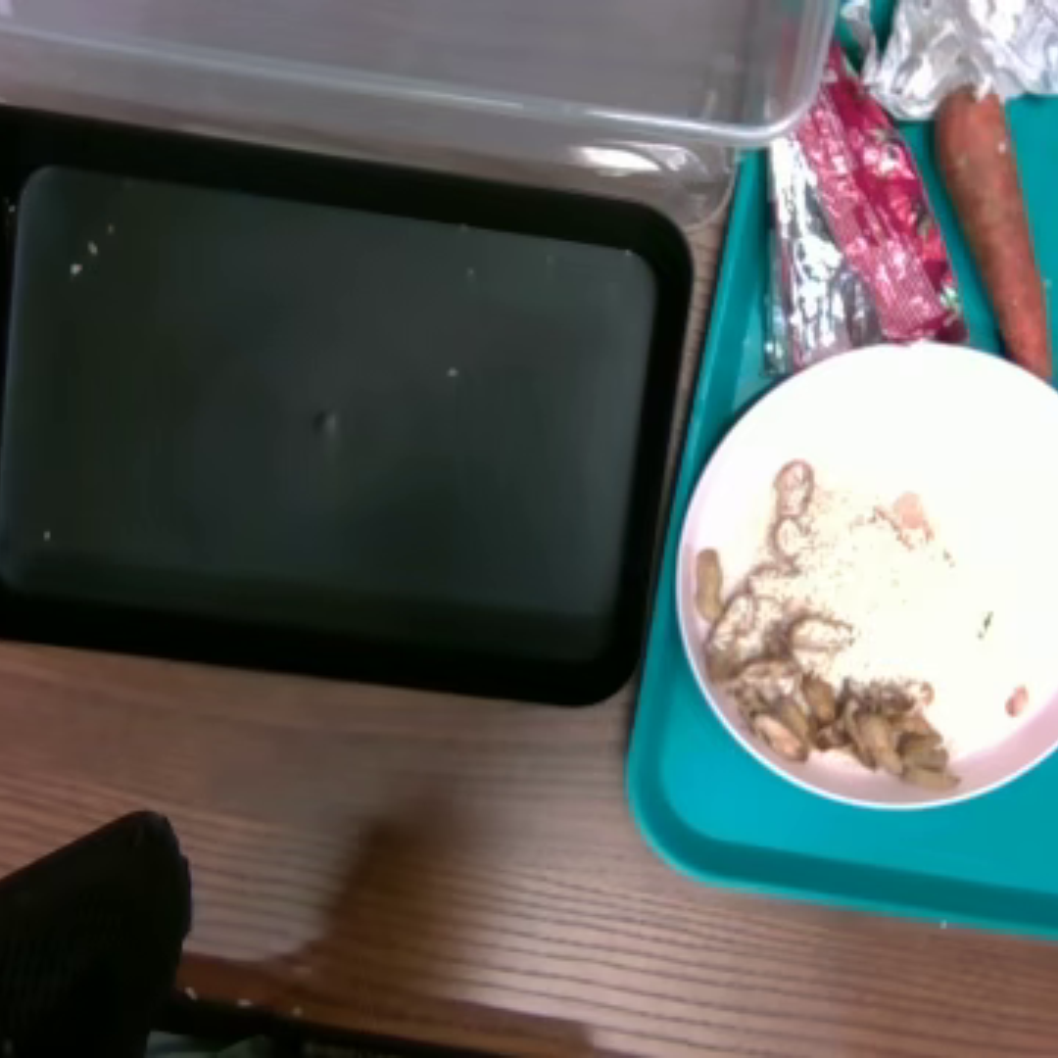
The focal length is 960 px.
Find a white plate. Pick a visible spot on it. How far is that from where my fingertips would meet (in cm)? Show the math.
Where the fingertips would meet: at (634, 869), depth ≈ 9.5 cm
White plate: at (924, 421), depth ≈ 38.3 cm
Forward = object depth - fingertip depth = 38.3 - 9.5 = 28.8 cm
Right of the fingertips ≈ 11.3 cm
Down from the fingertips ≈ -7.8 cm
Total distance = sqrt(forward^2 + right^2 + down^2) = sqrt(28.8^2 + 11.3^2 + (-7.8)^2) = 31.9 cm
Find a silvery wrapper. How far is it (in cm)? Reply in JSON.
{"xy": [983, 45], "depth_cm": 34.9}
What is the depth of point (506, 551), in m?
0.39
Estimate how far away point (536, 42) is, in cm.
36.5
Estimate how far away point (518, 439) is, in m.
0.38
